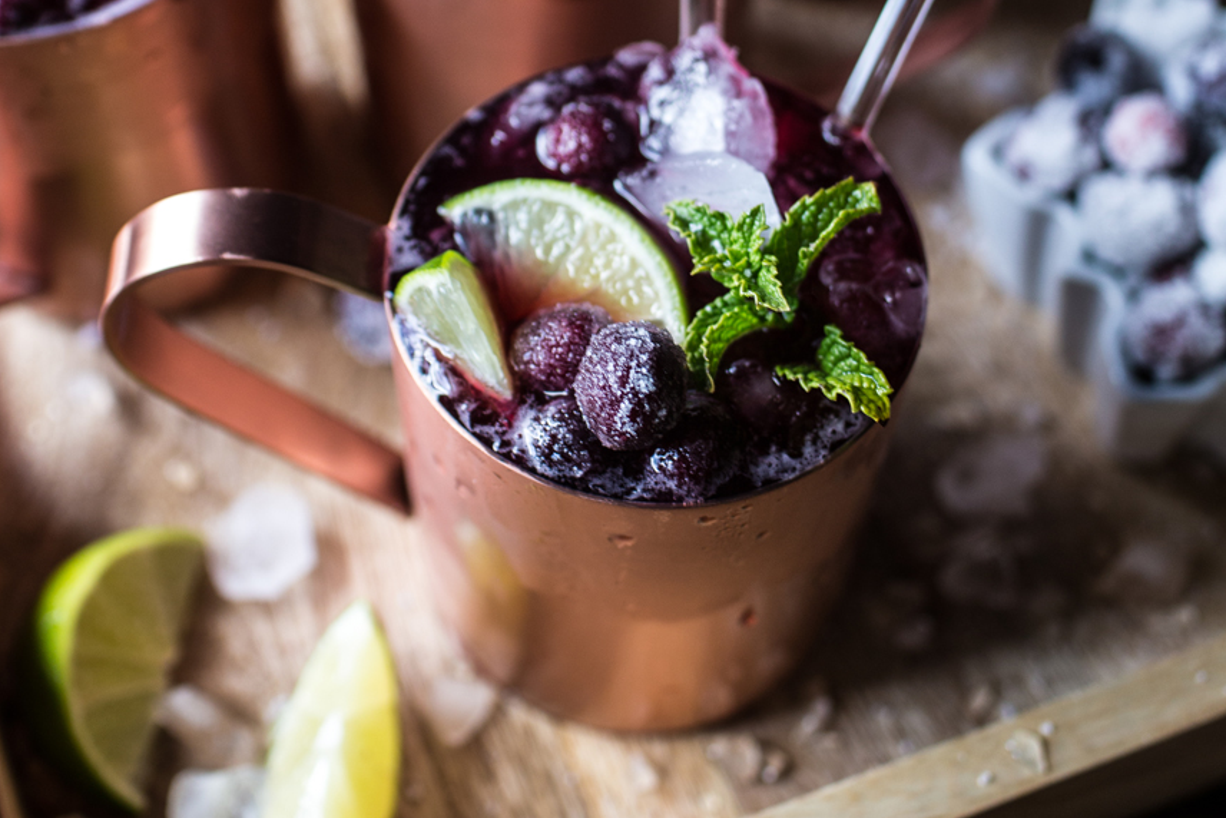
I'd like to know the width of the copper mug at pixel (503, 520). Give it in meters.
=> 0.099
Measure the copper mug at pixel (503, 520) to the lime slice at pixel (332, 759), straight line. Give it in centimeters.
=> 6.6
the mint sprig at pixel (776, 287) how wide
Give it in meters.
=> 0.041
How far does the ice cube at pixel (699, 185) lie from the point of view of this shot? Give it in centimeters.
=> 42.3
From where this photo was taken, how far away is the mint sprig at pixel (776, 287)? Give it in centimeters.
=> 39.5
